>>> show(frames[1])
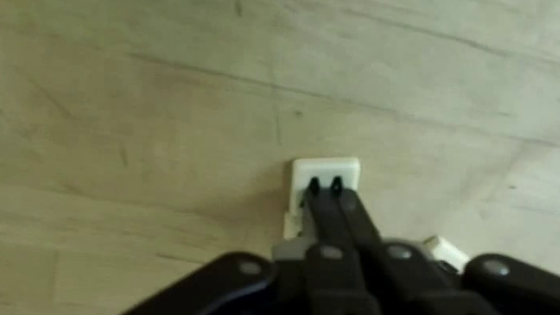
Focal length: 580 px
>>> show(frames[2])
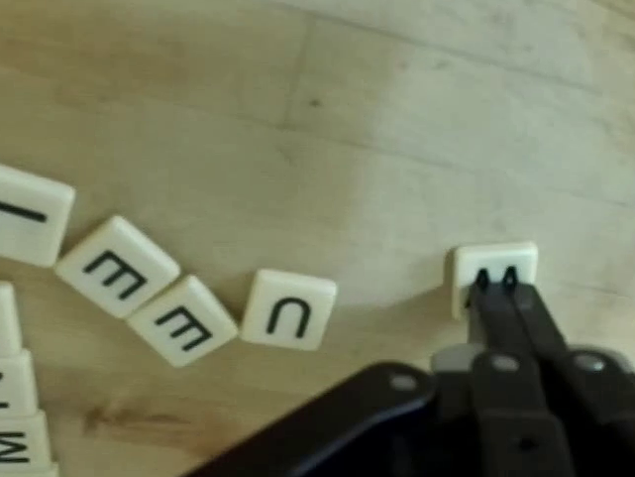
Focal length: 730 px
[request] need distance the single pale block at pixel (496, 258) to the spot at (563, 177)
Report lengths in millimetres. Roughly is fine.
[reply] 24
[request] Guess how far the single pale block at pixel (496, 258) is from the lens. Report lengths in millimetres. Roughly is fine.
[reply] 165
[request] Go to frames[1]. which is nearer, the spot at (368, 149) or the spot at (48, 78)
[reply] spot at (48, 78)
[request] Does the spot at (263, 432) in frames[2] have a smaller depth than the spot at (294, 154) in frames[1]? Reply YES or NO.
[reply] YES
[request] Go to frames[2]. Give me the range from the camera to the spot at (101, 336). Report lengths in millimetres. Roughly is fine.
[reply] 170
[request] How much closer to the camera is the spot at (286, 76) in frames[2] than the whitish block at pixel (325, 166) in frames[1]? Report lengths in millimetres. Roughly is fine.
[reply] 28
